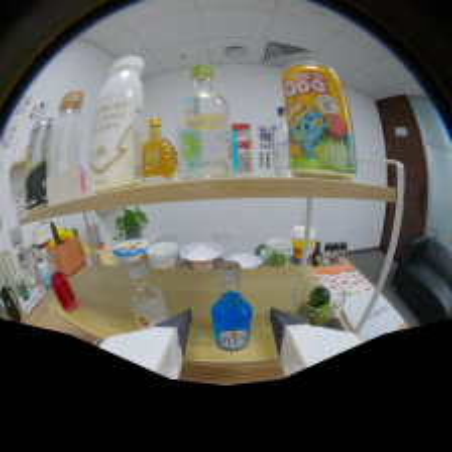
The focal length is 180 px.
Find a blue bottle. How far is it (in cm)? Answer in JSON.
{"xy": [231, 315], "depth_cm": 14.3}
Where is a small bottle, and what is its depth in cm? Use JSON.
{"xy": [148, 303], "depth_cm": 14.8}
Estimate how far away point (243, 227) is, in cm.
202.7
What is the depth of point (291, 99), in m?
0.094
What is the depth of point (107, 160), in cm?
10.8
